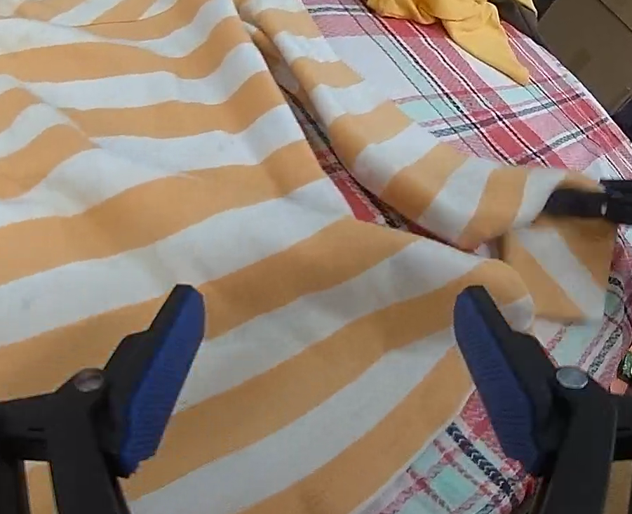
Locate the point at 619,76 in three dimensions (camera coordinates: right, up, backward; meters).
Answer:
(0.896, 0.492, -0.953)

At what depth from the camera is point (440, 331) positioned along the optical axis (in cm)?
21.2

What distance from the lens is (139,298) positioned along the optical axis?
0.560 feet

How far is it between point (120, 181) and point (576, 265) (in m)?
0.282

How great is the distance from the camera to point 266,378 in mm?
177

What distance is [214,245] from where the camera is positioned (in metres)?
0.198

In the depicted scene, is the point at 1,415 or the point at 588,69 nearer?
the point at 1,415

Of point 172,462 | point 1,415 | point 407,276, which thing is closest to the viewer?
point 1,415

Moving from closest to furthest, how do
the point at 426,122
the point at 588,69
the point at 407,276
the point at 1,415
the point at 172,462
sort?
the point at 1,415
the point at 172,462
the point at 407,276
the point at 426,122
the point at 588,69

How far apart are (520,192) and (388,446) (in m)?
0.170

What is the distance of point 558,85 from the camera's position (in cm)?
48.2

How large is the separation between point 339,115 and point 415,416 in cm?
17.4

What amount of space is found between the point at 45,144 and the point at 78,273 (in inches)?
2.84

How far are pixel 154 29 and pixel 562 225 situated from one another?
1.014 feet

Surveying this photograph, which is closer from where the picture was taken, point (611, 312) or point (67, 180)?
point (67, 180)

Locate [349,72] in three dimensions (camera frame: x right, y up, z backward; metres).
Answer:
(0.023, 0.126, -0.277)

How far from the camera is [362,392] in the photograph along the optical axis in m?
0.188

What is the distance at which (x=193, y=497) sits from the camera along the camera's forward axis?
14.1 centimetres

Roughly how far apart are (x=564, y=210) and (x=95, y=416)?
0.920 feet

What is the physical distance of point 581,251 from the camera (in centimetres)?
25.7

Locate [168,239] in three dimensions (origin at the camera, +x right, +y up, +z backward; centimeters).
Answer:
(-6.7, 0.7, -18.9)

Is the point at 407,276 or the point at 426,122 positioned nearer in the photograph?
the point at 407,276

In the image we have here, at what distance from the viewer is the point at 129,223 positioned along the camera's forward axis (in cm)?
18.4
